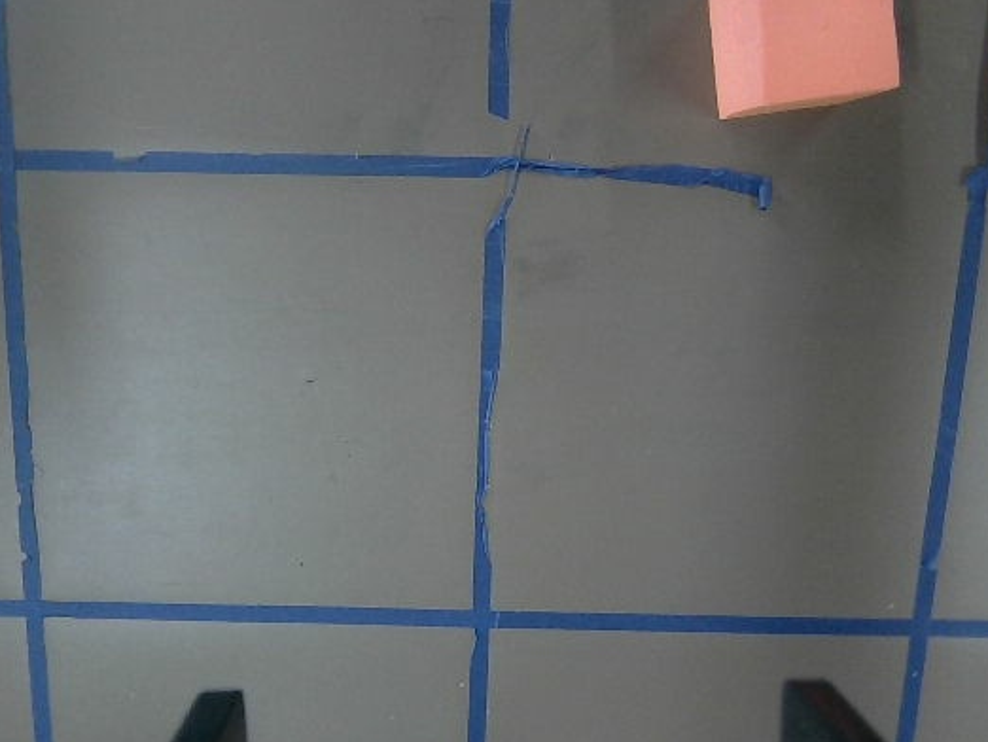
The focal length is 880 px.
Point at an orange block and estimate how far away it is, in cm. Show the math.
Position in the image: (799, 12)
Opposite edges: (712, 37), (892, 12)
Size in pixels = sqrt((892 - 712)^2 + (37 - 12)^2) = 182 px
Actual size: about 7.8 cm
Depth = focal length * actual size / size in pixels = 880 * 7.8 / 182 = 37.7 cm
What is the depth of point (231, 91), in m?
0.43
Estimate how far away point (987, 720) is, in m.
0.48
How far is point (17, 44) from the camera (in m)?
0.42
